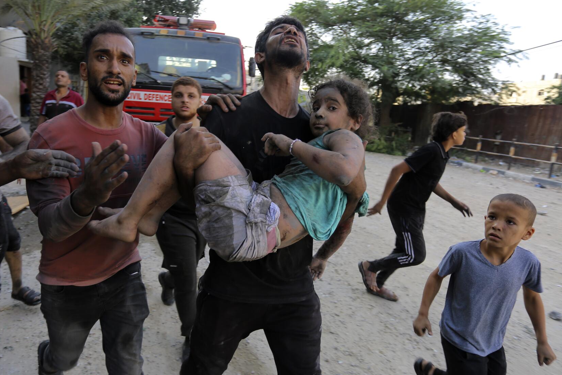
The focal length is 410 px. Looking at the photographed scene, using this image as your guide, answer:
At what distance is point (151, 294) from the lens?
3819 millimetres

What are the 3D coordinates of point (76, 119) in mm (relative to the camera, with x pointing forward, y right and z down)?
(1943, -982, -324)

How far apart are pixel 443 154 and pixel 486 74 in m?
14.2

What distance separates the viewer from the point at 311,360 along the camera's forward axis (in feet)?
6.35

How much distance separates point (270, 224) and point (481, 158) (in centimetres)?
1551

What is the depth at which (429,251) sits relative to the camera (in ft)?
17.5

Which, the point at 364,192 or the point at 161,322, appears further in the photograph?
the point at 161,322

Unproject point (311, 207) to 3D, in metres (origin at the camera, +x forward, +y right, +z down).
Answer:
(1.81, 0.13, 0.09)

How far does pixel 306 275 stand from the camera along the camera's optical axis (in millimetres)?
2065

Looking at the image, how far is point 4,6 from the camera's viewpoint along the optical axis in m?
13.2

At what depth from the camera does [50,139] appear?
6.04 feet

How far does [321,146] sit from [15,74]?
18.8m

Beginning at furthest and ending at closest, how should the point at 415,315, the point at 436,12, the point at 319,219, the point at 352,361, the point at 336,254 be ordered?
the point at 436,12, the point at 336,254, the point at 415,315, the point at 352,361, the point at 319,219

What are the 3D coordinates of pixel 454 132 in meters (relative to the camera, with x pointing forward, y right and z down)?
(3.76, 1.58, -0.50)

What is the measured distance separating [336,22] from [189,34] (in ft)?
38.5

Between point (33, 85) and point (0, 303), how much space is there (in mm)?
8922

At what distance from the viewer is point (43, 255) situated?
199 centimetres

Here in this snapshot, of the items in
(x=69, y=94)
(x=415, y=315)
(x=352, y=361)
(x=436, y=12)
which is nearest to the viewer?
(x=352, y=361)

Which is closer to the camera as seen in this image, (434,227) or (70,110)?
(70,110)

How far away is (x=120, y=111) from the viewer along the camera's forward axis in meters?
2.07

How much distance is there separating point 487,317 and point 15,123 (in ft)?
10.7

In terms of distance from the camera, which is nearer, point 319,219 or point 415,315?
point 319,219

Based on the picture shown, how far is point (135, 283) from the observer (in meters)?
2.13
